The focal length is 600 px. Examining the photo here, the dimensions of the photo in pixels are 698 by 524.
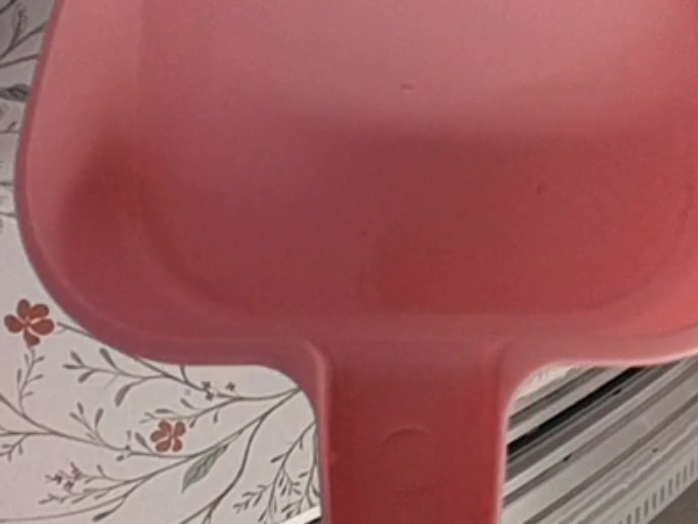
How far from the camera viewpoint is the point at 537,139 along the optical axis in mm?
111

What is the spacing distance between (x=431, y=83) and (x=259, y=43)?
0.121 feet

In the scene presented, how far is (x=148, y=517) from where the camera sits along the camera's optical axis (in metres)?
0.247

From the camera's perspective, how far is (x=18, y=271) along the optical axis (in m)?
0.216

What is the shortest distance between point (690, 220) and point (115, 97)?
0.120 meters

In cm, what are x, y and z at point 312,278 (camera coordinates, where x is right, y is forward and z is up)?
(-0.7, 11.4, -0.3)

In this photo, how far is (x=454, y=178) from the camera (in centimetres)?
11.3

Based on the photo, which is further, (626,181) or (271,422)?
(271,422)

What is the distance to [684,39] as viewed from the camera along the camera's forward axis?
108 mm

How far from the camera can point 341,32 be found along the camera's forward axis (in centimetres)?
11.7

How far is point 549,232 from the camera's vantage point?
0.110 meters

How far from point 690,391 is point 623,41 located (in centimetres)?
41.0

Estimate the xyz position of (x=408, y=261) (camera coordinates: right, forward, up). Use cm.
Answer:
(1.1, 11.3, 0.0)

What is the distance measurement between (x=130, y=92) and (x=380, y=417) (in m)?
0.088

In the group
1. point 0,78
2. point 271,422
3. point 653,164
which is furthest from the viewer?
point 271,422

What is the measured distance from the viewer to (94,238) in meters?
0.105

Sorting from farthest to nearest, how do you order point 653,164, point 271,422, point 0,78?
point 271,422 > point 0,78 > point 653,164

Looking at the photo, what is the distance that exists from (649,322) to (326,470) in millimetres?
55

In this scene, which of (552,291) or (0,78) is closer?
(552,291)

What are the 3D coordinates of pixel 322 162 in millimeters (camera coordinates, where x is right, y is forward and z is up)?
(-5, 116, 19)

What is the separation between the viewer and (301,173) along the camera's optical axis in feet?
0.380
